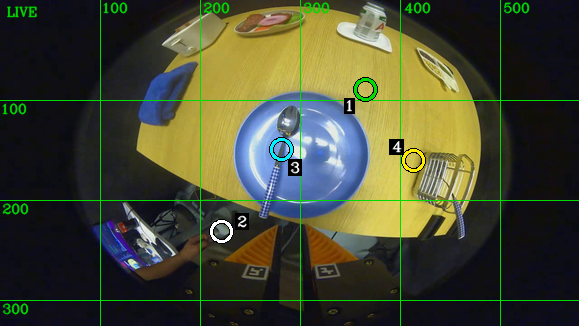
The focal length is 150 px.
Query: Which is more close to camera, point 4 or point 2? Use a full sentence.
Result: Of point 4 and point 2, the camera is closer to point 4.
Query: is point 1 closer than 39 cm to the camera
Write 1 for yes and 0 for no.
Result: 1
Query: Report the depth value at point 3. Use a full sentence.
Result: Point 3 lies at roughly 23.3 cm from the camera.
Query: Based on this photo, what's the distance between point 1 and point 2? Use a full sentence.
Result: The actual distance between point 1 and point 2 is close to 150.6 cm.
